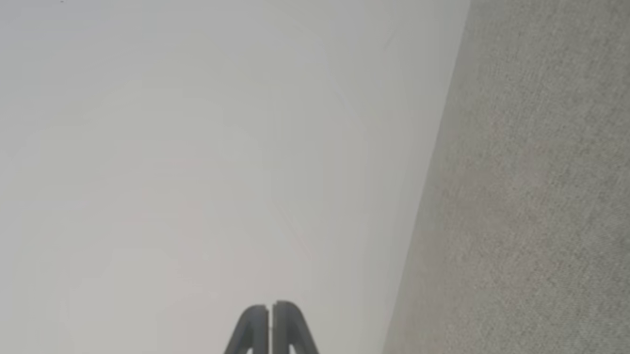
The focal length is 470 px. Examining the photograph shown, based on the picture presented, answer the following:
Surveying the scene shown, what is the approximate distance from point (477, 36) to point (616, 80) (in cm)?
15.2

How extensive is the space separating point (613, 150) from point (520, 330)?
97 mm

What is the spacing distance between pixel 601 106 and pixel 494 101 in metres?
0.093

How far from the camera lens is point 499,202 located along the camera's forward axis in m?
0.269

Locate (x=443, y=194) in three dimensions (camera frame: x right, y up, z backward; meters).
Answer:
(0.094, -0.014, -0.357)

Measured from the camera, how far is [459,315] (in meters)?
0.304

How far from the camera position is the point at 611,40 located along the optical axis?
0.197 meters

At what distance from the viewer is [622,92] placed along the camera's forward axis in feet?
0.616

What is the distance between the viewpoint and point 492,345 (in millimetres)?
256

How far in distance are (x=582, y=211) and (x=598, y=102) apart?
4.4cm

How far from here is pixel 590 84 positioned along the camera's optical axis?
0.206 metres

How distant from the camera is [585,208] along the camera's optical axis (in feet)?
0.655

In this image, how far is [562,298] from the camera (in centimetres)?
20.6

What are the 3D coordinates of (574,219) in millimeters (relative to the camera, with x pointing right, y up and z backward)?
(108, -19, -205)

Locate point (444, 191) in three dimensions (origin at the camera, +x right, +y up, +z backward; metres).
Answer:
(0.094, -0.012, -0.354)

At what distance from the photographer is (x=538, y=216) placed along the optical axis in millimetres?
231

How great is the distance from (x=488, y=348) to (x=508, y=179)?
0.311ft
